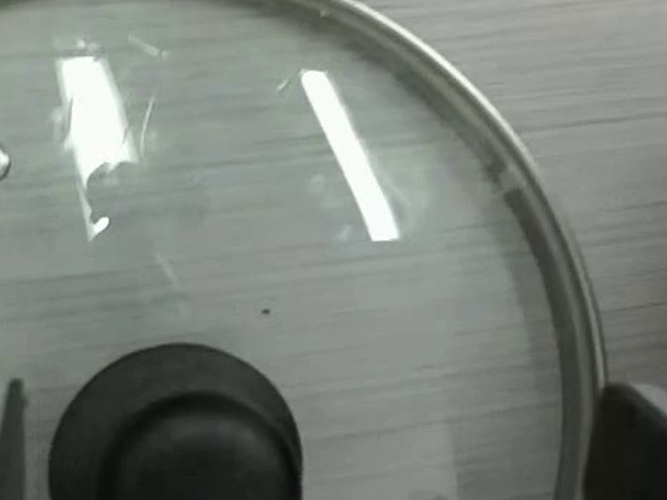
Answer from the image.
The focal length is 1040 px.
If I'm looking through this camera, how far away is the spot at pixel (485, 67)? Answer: It's 29.6 cm away.
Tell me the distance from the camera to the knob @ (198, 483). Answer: 20.6 cm from the camera.
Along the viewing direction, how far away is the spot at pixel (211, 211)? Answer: That's 27.1 cm.
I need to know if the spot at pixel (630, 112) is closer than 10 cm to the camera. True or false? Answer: false
